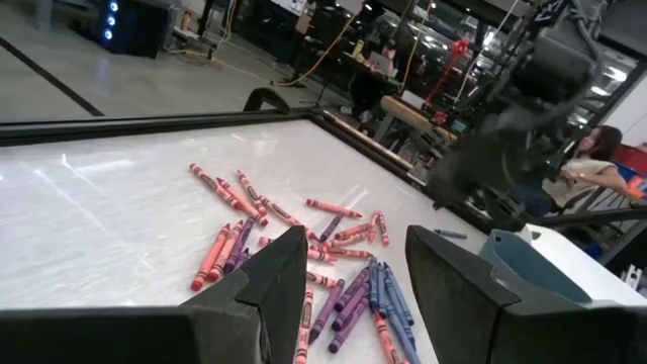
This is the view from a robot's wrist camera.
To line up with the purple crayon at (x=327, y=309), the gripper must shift left.
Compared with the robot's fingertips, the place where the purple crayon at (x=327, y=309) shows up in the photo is lower.
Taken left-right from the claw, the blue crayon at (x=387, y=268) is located 2.3 inches right.
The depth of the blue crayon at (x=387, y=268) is 14.5 inches.
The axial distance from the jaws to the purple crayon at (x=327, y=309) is 5.2 inches.
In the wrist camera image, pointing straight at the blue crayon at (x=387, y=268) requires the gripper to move down.
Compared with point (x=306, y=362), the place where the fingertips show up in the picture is higher.
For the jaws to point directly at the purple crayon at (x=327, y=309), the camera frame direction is down.
